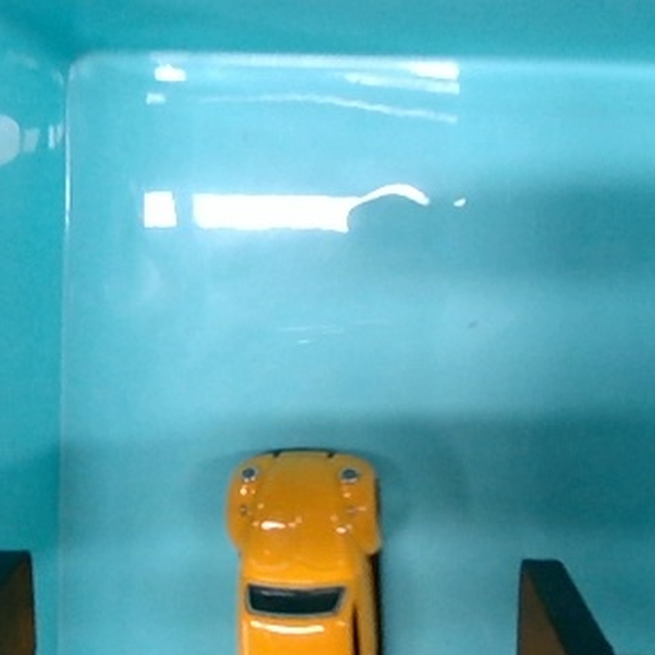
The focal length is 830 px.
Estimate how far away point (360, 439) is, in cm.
26.6
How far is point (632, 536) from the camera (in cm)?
25.7
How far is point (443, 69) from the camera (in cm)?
25.2
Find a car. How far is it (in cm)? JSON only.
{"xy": [307, 636], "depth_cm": 23.4}
